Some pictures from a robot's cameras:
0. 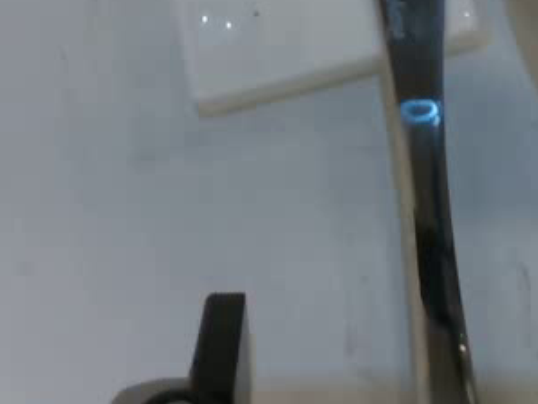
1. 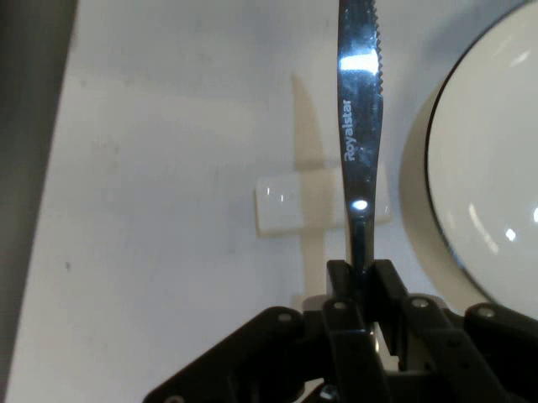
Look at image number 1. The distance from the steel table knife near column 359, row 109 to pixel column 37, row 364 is 10 inches.
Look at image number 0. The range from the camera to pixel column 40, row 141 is 12 inches.
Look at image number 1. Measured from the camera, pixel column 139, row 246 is 12 inches away.
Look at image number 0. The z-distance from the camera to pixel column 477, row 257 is 10 inches.
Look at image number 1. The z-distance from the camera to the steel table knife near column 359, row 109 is 7 inches.
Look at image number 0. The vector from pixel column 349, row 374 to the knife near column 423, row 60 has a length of 3 inches.
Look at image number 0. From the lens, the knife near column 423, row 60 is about 10 inches away.
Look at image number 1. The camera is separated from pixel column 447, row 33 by 12 inches.
